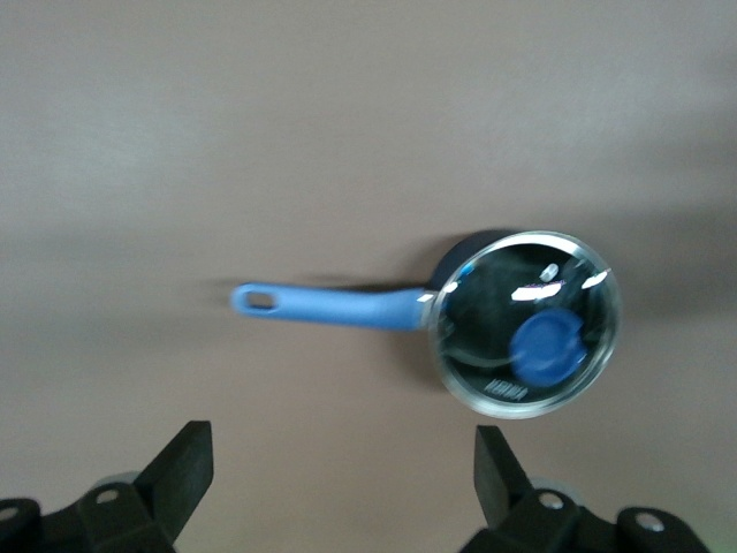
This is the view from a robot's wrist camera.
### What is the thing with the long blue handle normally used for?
It is normally used for cooking or heating food on a stove.

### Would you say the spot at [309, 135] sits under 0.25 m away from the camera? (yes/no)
No.

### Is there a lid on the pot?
Yes, the pot has a lid on it.

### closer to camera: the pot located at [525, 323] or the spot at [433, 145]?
The pot located at [525, 323].

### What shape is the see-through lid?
Round, like a circle

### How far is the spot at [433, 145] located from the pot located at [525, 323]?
0.199 m.

